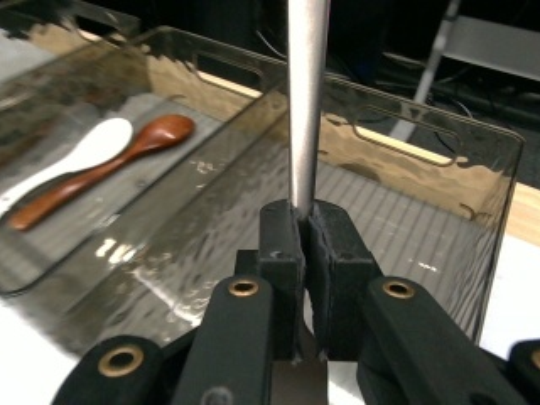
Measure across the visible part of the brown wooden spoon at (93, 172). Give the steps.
True size ≈ 17.6 cm
Edges: (9, 220), (190, 118)
Apparent size = √((190 − 9)² + (220 − 118)²) = 208 px
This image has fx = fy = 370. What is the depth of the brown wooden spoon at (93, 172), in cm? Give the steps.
Distance from the camera = focal length × true size ÷ apparent size = 370 × 17.6 ÷ 208 = 31.3 cm
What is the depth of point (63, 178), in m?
0.305
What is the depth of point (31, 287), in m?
0.167
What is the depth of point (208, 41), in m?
0.343
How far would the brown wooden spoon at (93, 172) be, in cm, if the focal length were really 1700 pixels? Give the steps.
Distance from the camera = focal length × true size ÷ apparent size = 1700 × 17.6 ÷ 208 = 143.8 cm
